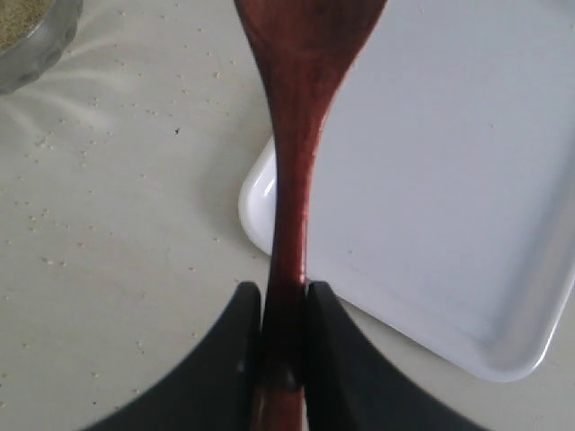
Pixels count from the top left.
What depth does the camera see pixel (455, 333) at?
approx. 263 millimeters
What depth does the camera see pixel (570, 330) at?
approx. 268 millimeters
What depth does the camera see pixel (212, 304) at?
approx. 258 millimeters
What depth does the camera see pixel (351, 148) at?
approx. 284 millimeters
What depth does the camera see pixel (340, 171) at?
approx. 280 millimeters
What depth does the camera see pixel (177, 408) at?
approx. 64 millimeters
